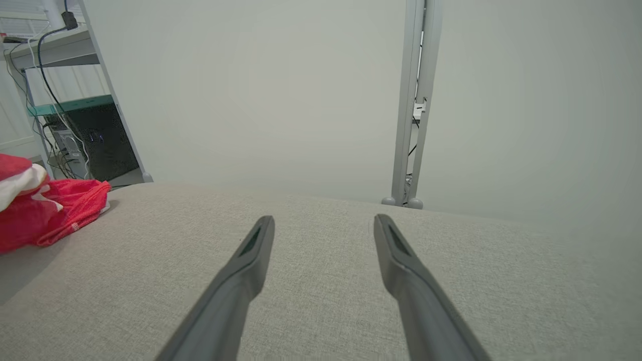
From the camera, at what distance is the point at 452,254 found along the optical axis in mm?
283

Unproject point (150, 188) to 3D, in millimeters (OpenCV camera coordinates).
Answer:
(-374, -28, 539)

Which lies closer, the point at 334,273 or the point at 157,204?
the point at 334,273

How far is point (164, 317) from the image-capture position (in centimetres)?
22.5

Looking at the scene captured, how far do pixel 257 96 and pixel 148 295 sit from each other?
59.2cm

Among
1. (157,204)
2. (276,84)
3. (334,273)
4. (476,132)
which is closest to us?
(334,273)

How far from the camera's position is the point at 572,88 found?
46.2 centimetres

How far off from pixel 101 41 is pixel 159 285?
0.97 m

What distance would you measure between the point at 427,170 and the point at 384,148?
12.5cm

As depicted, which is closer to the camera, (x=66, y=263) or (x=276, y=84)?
(x=66, y=263)

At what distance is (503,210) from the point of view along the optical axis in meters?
0.61

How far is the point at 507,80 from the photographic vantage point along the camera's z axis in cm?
49.5

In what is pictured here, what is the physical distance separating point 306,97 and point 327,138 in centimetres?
12.0

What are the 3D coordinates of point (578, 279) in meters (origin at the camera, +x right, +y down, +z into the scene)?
(0.266, 0.081, 0.245)

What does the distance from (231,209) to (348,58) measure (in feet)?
1.44

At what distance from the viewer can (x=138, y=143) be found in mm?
943

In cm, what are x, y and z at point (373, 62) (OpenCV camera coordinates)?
(12.0, -31.7, 56.2)

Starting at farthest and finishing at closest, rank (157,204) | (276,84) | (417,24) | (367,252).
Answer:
(276,84), (417,24), (157,204), (367,252)

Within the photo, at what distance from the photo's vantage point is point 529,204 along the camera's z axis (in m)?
0.58

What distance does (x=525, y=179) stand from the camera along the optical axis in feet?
1.85

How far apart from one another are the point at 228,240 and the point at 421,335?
300mm

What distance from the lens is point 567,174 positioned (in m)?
0.53
